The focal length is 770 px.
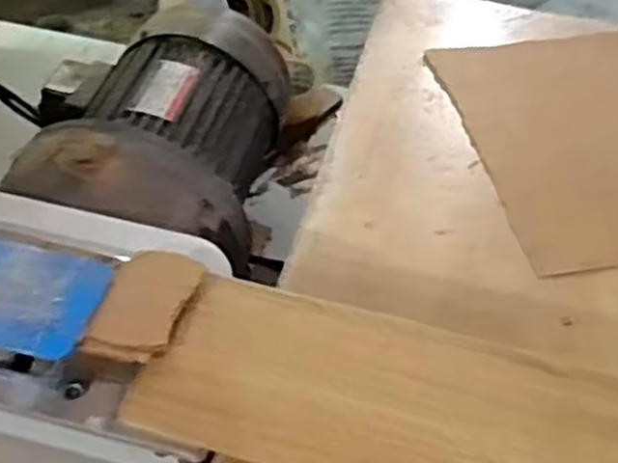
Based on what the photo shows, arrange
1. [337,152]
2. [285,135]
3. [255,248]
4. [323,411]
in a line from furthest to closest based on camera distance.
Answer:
[285,135] → [255,248] → [337,152] → [323,411]

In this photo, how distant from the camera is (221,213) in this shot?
2.445ft

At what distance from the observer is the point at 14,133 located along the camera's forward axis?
3.601 ft

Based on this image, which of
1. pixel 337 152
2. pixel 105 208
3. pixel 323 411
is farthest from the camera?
pixel 337 152

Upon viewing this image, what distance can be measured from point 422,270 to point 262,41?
352mm

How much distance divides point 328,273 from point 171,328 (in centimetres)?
22.7

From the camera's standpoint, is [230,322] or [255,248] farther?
[255,248]

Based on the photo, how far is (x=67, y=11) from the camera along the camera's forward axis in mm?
2193

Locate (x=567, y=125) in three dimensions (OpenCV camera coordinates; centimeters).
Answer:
(30.1, -12.3, 88.2)

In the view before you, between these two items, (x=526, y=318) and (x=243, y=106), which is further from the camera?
(x=243, y=106)

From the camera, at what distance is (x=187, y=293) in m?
0.539

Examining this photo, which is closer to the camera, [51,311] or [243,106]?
[51,311]

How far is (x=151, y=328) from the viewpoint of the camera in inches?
20.41

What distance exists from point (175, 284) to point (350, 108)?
15.80 inches

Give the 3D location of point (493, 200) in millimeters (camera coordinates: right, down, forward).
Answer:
(192, -33, 791)

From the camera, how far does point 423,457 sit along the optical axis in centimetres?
48.5

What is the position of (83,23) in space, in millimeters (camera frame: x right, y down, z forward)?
(-634, -586, 2185)

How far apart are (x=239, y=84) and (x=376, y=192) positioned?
0.651ft

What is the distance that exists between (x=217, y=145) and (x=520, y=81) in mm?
376

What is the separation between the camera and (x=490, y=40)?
3.063ft

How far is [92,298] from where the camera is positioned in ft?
1.742

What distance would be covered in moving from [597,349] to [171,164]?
0.423m

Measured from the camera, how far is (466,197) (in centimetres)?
80.0
